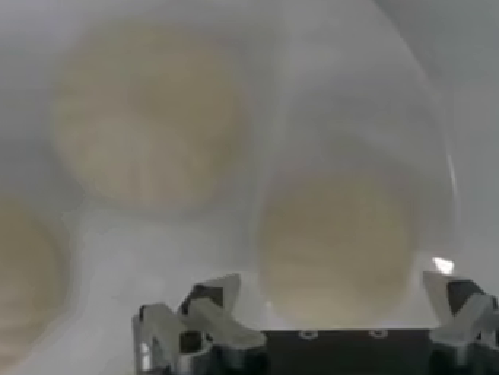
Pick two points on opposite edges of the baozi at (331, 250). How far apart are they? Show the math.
Physical size ≈ 8.3 cm
Edges: (260, 250), (413, 250)
Apparent size = 413 − 260 = 153 px
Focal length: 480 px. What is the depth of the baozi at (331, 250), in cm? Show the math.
Depth = focal length × physical size ÷ apparent size = 480 × 8.3 ÷ 153 = 26.0 cm
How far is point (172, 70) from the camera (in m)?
0.22
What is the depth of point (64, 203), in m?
0.22
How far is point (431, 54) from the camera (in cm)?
26.7
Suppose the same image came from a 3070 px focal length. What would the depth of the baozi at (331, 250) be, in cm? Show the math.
Depth = focal length × physical size ÷ apparent size = 3070 × 8.3 ÷ 153 = 166.5 cm
